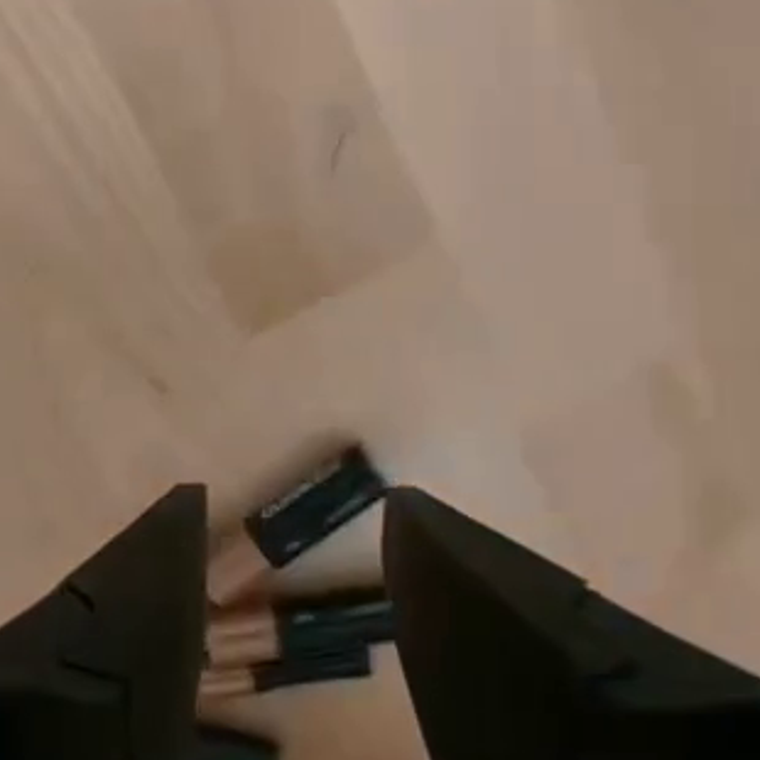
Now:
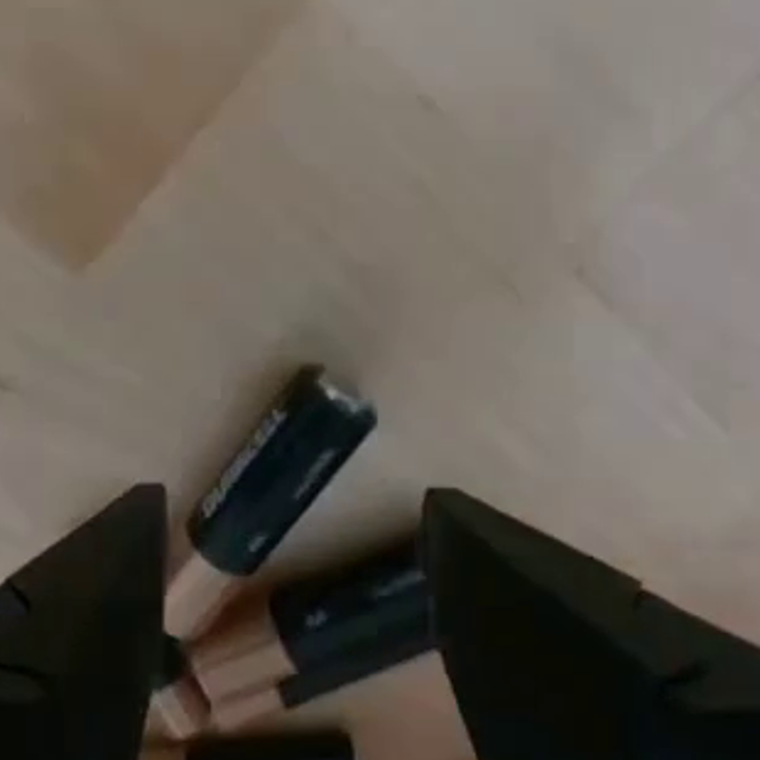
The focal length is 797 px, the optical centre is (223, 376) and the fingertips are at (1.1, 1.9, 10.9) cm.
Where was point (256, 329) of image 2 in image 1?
[335, 408]
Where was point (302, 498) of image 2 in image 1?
[330, 524]
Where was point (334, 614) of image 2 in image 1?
[316, 618]
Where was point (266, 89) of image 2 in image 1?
[395, 277]
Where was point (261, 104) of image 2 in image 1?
[389, 283]
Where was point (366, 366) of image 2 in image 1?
[390, 456]
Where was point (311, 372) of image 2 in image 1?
[359, 447]
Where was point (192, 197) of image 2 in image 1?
[330, 318]
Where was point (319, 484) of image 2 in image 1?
[346, 517]
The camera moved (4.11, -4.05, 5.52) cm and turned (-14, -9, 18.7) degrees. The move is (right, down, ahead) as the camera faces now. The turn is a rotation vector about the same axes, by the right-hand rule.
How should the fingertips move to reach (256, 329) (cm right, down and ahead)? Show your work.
Match in image 1: (335, 408)
Lens distortion: small
Corrected for the turn = (335, 408) rotated by (14, 9, -18.7) degrees = (442, 150)
Disparity in x = 442 - 256 = 186 px
Pixels from centre = 442 - 223 = 219 px
Depth = (focal length * move right - pixels from centre * move ahead) / disparity = (797 * 4.11 - 219 * 5.52) / 186 = (3275.67 - 1208.88) / 186 = 2066.79 / 186 = 11.1 cm
Right of the camera = (x - centre x) * depth / focal length = (256 - 223) * 11.1 / 797 = 0.5 cm
Down from the camera = (y - centre y) * depth / focal length = (329 - 376) * 11.1 / 797 = -0.7 cm
Offset = (right, down, depth) - fingertips = (0.5, -0.7, 11.1) - (1.1, 1.9, 10.9) = (-0.6, -2.6, 0.2) cm
Between the fingers? no
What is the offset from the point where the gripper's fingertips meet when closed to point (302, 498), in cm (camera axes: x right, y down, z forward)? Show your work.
Match in image 1: (330, 524)
Lens distortion: small
Corrected for the turn = (330, 524) rotated by (14, 9, -18.7) degrees = (470, 268)
Disparity in y = 268 - 498 = -230 px
Pixels from centre = 268 - 376 = -108 px
Depth = (focal length * move down - pixels from centre * move ahead) / disparity = (797 * (-4.05) - (-108) * 5.52) / (-230) = (-3227.85 - (-596.16)) / (-230) = -2631.69 / (-230) = 11.4 cm
Right of the camera = (x - centre x) * depth / focal length = (302 - 223) * 11.4 / 797 = 1.1 cm
Down from the camera = (y - centre y) * depth / focal length = (498 - 376) * 11.4 / 797 = 1.7 cm
Offset = (right, down, depth) - fingertips = (1.1, 1.7, 11.4) - (1.1, 1.9, 10.9) = (0.0, -0.2, 0.5) cm
Between the fingers? yes
